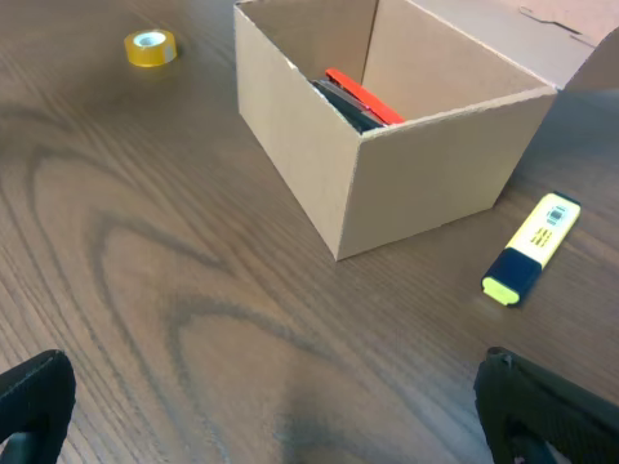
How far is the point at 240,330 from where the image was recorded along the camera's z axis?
24.2 cm

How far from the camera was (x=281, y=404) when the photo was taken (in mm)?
217

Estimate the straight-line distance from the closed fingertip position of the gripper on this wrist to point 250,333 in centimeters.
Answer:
15.1

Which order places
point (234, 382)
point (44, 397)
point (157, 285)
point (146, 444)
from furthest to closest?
point (157, 285) → point (234, 382) → point (146, 444) → point (44, 397)

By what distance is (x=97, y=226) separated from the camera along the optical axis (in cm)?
28.5

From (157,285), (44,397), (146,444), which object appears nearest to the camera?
(44,397)

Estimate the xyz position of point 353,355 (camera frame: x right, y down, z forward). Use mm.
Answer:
(24, 69, 239)

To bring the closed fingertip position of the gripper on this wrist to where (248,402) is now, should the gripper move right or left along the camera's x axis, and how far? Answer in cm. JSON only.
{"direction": "left", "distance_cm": 2.3}

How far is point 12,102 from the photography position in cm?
38.1

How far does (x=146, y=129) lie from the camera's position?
36.5 centimetres

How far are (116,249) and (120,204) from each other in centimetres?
4.4

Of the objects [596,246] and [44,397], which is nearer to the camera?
[44,397]

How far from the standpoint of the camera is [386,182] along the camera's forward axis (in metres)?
0.25

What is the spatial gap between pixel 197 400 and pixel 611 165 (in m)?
0.38

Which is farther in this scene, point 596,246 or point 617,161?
point 617,161

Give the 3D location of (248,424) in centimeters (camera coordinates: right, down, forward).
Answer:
(-3.1, 9.7, 20.8)

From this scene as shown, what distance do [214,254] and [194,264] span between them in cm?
1.6

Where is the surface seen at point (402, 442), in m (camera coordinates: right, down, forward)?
(0.045, 0.104, 0.210)

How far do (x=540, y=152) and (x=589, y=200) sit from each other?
6.1 centimetres

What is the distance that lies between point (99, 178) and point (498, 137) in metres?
0.28

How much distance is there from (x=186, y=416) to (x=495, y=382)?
16.7 centimetres

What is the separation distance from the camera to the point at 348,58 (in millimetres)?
386

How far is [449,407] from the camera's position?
0.22 meters

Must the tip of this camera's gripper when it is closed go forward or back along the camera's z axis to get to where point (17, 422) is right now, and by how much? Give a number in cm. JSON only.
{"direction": "back", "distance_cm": 2.2}

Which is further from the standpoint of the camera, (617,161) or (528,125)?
(617,161)

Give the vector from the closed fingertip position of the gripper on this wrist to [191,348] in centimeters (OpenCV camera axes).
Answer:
(-5.8, 3.2, 13.7)

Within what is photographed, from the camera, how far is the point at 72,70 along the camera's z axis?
0.43 m
